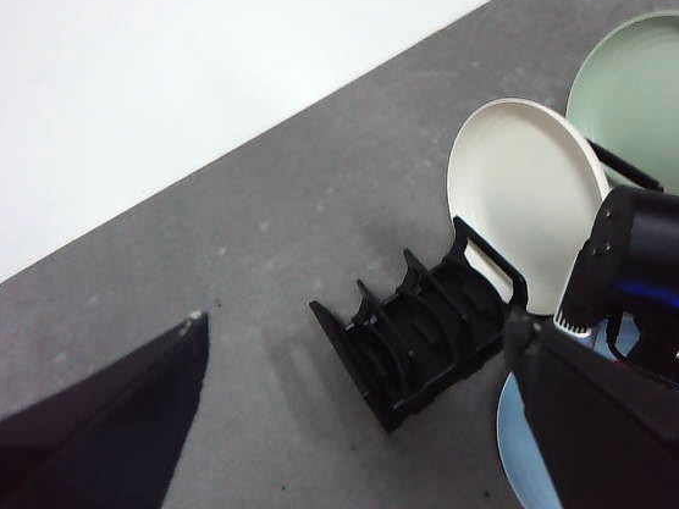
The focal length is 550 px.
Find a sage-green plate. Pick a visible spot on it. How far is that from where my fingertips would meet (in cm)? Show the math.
Where the fingertips would meet: pixel (358, 328), depth ≈ 13.3 cm
Sage-green plate: pixel (655, 94), depth ≈ 53.7 cm
Forward = object depth − fingertip depth = 53.7 − 13.3 = 40.4 cm
Right of the fingertips ≈ 28.6 cm
Down from the fingertips ≈ -14.5 cm
Distance = √(forward² + right² + down²) = √(40.4² + 28.6² + (-14.5)²) = 51.6 cm
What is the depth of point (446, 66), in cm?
85.7
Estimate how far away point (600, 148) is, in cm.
56.1
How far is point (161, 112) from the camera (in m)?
0.803
